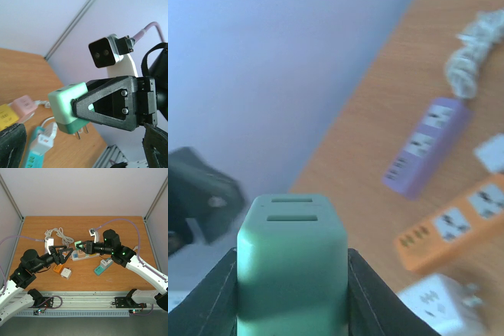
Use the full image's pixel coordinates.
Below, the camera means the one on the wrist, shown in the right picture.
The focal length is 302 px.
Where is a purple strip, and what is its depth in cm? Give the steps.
Pixel: (426, 146)
Endpoints: (398, 192), (459, 99)
Span in pixels = √((459 − 398)² + (192 − 99)²) = 111 px
True span ≈ 16.0 cm
Depth = focal length × true span ÷ span in pixels = 302 × 16.0 ÷ 111 = 43.5 cm
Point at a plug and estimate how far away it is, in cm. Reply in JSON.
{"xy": [502, 153], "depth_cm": 35.1}
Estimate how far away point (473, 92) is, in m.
0.440
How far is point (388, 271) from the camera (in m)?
0.427
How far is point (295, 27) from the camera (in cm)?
63.9
